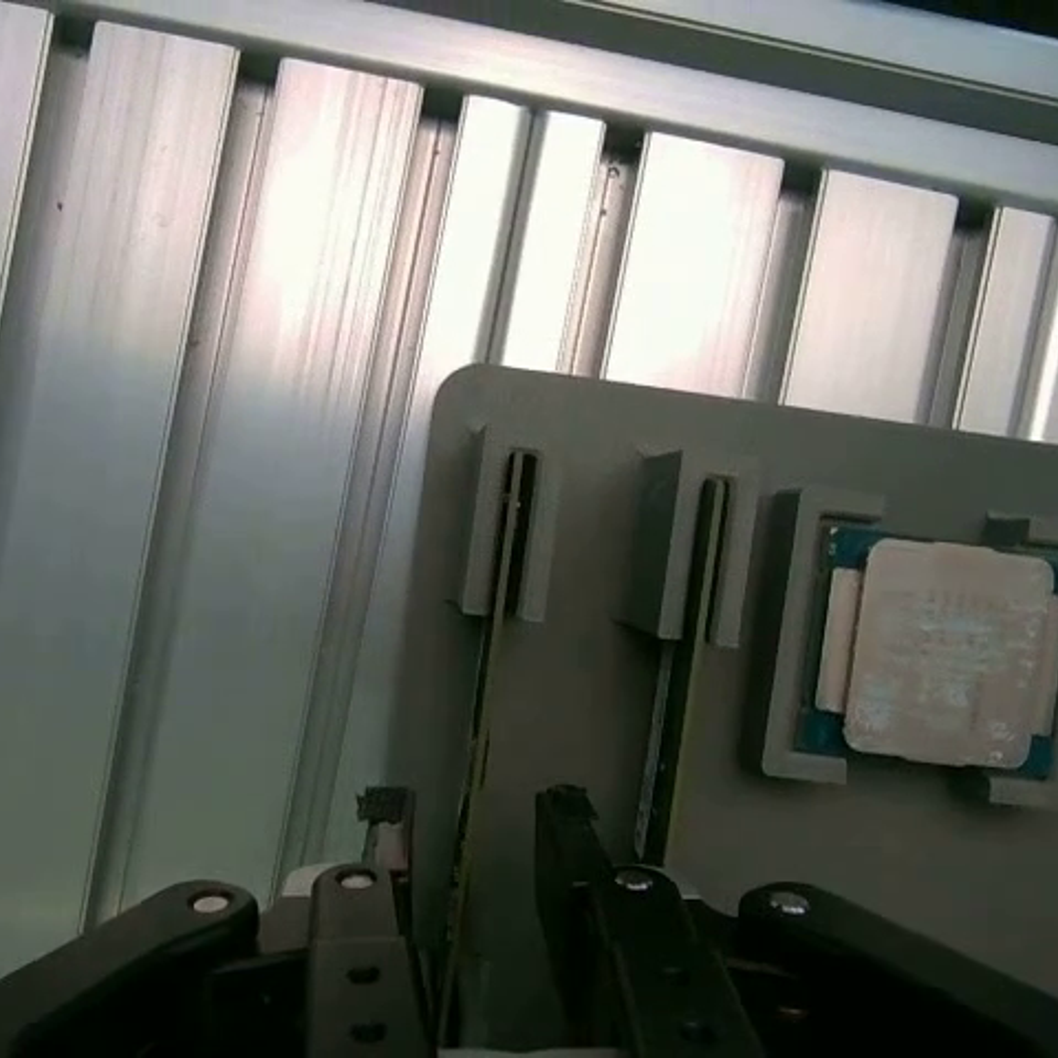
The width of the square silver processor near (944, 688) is 3.9 cm.
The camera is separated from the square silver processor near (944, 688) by 16.9 cm.
